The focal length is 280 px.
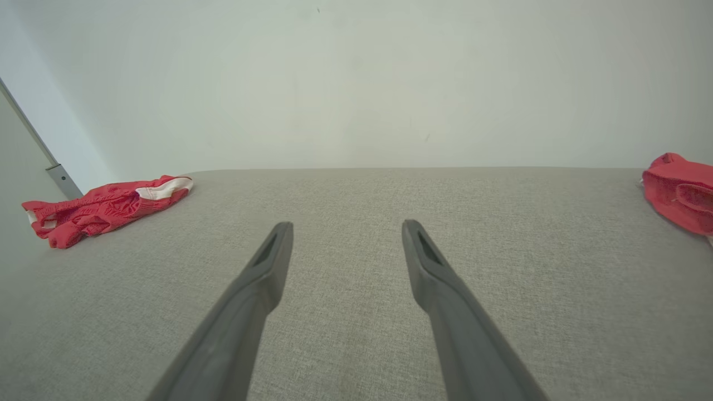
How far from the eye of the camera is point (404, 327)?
18.2 centimetres

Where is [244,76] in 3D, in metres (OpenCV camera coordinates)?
(-0.249, -0.320, 0.591)

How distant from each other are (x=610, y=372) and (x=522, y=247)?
0.103 metres

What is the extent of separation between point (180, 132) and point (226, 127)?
0.172 meters

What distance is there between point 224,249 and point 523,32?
0.516m

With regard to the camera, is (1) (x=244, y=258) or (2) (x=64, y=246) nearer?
(1) (x=244, y=258)

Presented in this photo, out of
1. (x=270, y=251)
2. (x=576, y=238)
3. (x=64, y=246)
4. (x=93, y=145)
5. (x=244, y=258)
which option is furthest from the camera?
(x=93, y=145)

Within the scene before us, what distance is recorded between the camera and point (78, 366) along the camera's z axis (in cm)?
20.6

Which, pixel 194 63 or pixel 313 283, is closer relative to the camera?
pixel 313 283

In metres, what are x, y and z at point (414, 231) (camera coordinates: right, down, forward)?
(0.021, 0.004, 0.100)

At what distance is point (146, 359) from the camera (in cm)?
19.9

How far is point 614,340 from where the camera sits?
152mm

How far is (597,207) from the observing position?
25.3 centimetres

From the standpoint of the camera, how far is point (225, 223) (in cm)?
33.5

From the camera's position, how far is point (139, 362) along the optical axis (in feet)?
0.651

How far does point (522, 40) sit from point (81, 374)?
648 millimetres

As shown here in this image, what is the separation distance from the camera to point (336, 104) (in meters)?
0.556

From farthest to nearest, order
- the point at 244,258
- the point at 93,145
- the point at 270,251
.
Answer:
the point at 93,145, the point at 244,258, the point at 270,251

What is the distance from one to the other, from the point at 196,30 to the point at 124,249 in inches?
20.29

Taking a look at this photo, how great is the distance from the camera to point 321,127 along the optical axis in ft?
1.944

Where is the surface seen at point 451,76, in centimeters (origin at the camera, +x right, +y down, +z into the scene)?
(16.1, -24.9, 46.2)

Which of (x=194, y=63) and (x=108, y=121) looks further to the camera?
(x=108, y=121)

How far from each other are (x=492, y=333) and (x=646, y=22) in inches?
21.64
